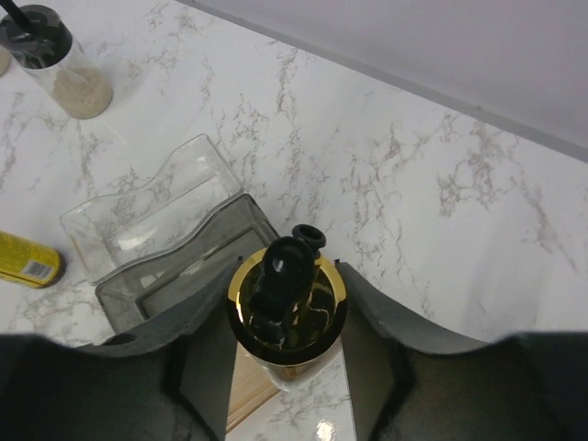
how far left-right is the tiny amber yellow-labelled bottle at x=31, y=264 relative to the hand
Should be 24.2 centimetres left.

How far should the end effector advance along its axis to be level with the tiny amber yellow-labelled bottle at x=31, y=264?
10.7 centimetres.

